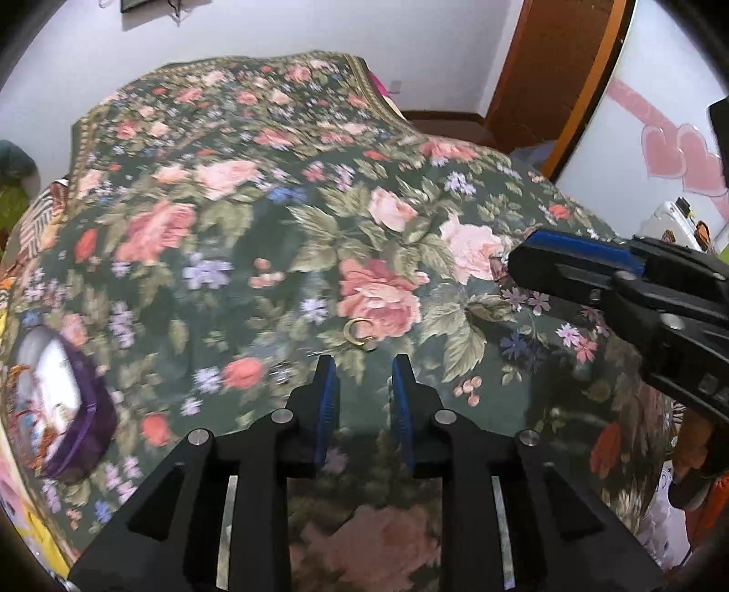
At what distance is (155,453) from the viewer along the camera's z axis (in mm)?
97

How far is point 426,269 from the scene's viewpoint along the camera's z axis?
0.168 m

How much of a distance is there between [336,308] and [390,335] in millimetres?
35

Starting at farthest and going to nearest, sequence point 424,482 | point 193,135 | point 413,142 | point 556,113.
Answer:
1. point 556,113
2. point 193,135
3. point 413,142
4. point 424,482

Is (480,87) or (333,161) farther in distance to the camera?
(480,87)

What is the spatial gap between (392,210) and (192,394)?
17.2cm

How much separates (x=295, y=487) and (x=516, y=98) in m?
2.174

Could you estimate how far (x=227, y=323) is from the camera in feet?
0.469

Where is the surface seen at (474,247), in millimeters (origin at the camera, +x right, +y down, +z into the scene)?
(69, -29, 166)

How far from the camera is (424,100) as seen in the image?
1.556 metres

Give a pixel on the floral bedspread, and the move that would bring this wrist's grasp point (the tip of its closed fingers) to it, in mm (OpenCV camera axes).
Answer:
(228, 192), offset (-100, -109, 48)

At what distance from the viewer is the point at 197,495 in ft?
0.144

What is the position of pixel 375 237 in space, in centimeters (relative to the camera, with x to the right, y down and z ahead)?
(0.6, -3.7, 18.3)

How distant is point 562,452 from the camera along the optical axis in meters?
0.100

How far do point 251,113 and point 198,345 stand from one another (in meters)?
0.470

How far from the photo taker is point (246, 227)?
15.6 centimetres

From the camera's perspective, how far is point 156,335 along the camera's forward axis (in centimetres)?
13.0

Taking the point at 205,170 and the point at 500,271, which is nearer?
the point at 500,271
